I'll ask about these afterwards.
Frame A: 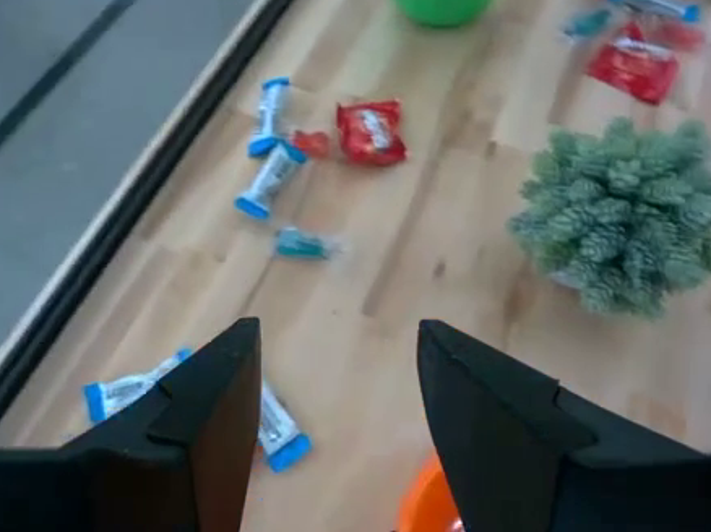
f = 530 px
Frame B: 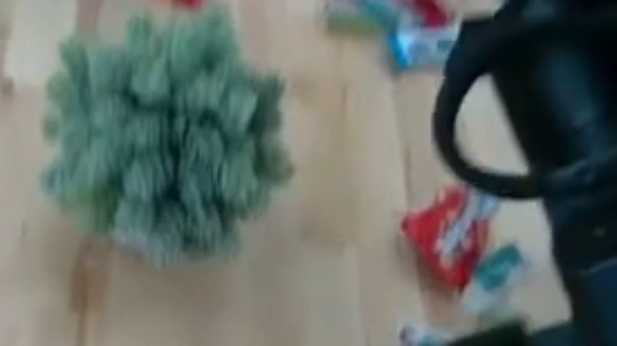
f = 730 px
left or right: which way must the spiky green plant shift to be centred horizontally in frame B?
right
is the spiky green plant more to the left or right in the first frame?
right
